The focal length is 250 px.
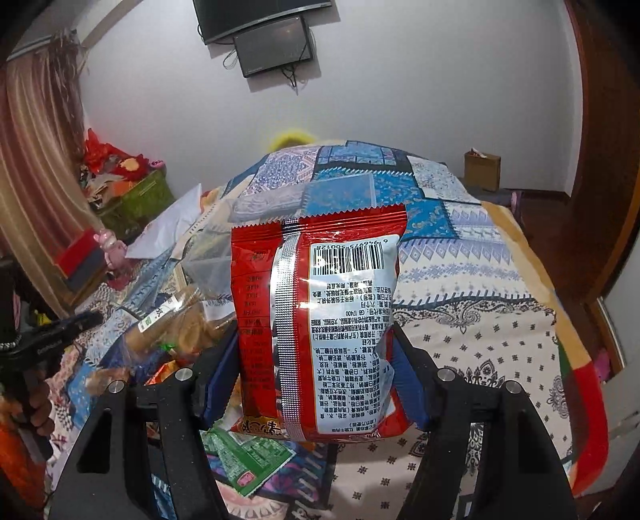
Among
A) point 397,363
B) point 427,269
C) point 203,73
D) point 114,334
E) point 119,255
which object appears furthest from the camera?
point 203,73

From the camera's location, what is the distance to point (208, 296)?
354 mm

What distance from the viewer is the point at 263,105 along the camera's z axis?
118.7cm

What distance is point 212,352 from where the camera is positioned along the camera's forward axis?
88 millimetres

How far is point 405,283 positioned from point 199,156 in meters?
1.629

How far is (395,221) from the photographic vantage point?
108mm

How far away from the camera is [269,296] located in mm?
103

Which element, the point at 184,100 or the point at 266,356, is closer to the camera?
the point at 266,356

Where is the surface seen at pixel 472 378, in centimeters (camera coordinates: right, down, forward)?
(13.2, 9.3, 15.7)

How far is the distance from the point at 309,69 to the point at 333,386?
4.727 ft

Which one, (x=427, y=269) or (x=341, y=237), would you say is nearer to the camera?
(x=341, y=237)

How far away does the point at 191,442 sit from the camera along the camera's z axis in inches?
1.79

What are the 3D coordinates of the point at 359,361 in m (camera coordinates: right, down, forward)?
(0.018, 0.036, 0.087)

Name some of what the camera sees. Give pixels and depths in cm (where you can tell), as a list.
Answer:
- patchwork quilt (459, 256): 27.4 cm
- wall-mounted television (262, 17)

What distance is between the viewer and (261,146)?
1.366 meters

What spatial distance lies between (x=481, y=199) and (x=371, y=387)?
4.276 feet

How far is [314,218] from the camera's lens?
0.382 feet

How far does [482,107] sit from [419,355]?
5.298 feet
